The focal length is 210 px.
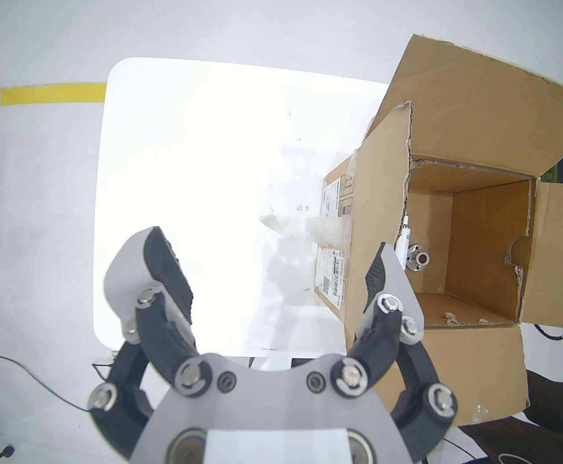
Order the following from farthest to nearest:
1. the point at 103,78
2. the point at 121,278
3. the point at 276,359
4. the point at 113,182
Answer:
the point at 103,78, the point at 276,359, the point at 113,182, the point at 121,278

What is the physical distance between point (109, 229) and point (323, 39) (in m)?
1.291

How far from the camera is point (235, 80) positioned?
41.1 cm

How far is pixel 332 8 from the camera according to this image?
1008mm

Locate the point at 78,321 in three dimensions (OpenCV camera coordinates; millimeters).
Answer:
(-968, 434, 969)

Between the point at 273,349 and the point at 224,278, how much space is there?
0.182 meters

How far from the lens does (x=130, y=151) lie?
39.9 centimetres

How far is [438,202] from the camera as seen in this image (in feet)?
1.448

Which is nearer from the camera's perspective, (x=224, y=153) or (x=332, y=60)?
(x=224, y=153)

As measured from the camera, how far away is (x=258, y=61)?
99.7 centimetres

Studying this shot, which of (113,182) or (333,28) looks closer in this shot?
(113,182)

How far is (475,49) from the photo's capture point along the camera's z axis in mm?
1073

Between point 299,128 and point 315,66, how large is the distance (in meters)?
0.879

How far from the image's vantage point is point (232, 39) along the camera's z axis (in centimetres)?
98.3

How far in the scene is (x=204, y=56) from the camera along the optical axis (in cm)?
97.8

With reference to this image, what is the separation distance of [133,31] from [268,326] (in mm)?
1478

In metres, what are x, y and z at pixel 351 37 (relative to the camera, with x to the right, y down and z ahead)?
(0.398, -1.019, 1.022)

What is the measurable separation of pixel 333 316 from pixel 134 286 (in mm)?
431

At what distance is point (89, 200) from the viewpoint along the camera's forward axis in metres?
0.978

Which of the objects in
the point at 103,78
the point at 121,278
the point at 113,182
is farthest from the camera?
the point at 103,78

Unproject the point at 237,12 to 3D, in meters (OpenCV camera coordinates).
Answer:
(-0.185, -1.108, 0.976)

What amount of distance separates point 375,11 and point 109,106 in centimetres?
143.4

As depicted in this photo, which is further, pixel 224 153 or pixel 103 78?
pixel 103 78
